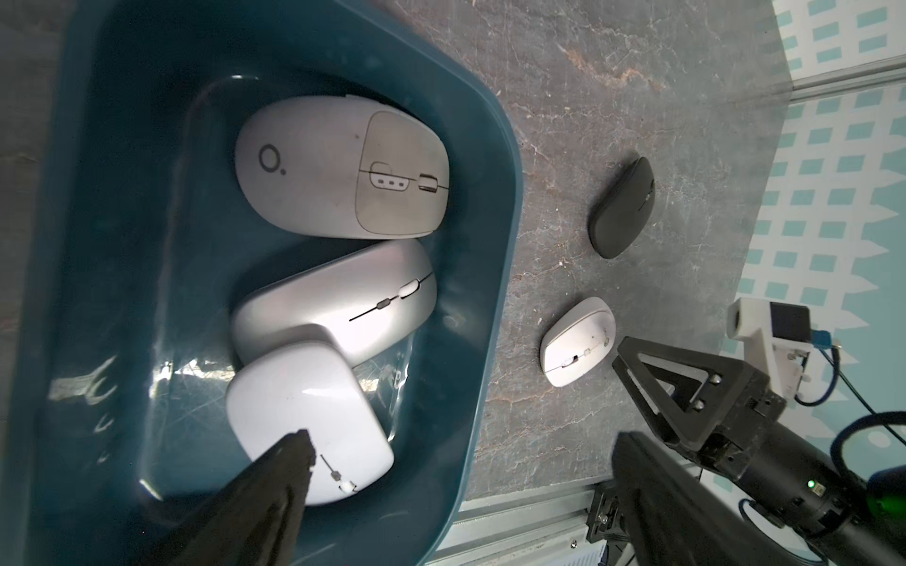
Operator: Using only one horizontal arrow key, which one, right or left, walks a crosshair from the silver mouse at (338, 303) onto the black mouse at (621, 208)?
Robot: Right
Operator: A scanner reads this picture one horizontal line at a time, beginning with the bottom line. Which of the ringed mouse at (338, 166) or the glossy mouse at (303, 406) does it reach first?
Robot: The glossy mouse
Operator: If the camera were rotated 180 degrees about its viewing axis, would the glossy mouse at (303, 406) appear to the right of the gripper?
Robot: Yes
